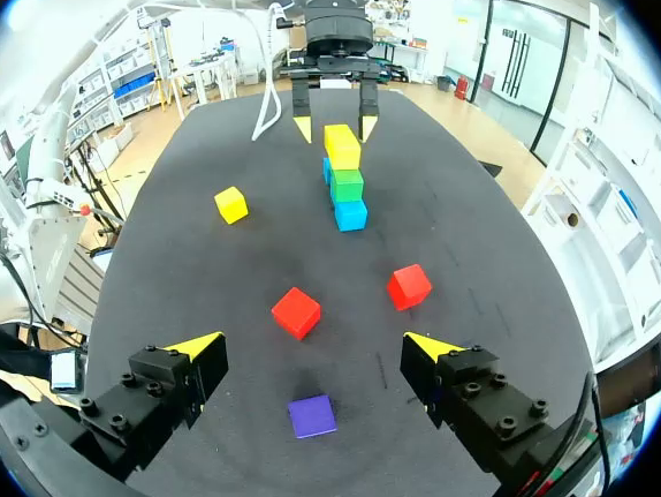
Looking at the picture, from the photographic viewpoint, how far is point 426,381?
0.080 m

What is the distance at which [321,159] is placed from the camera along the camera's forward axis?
0.385 m

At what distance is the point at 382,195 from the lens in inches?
13.22

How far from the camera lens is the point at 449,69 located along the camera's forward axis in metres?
3.474

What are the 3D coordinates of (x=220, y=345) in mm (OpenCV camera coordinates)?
(-52, 46, 100)

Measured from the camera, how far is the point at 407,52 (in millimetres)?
3239

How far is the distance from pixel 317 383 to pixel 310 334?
46 mm

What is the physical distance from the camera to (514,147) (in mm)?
2320

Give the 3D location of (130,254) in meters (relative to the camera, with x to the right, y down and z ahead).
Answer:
(-0.277, 0.007, 0.255)

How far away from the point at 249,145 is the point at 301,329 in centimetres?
36.6

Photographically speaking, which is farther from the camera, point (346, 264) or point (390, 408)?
point (346, 264)

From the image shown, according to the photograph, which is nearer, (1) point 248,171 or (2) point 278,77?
(1) point 248,171

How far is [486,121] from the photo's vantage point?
272.9 cm

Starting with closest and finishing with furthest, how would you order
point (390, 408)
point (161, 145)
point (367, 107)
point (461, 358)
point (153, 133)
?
1. point (461, 358)
2. point (390, 408)
3. point (367, 107)
4. point (161, 145)
5. point (153, 133)

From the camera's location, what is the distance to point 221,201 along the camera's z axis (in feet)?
0.900

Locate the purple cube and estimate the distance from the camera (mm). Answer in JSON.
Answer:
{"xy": [313, 418], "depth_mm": 143}

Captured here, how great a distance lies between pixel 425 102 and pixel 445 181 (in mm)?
3373

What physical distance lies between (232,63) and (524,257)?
378.1cm
